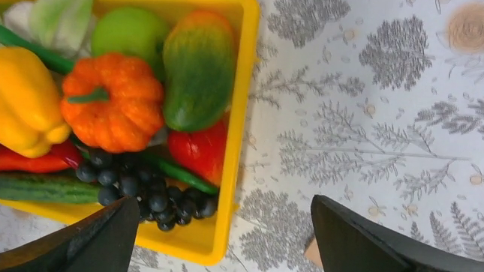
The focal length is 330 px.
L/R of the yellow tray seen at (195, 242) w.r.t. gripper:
left
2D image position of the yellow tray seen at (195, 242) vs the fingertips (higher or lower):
lower
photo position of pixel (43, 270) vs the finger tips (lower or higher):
lower
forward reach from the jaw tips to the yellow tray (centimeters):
6
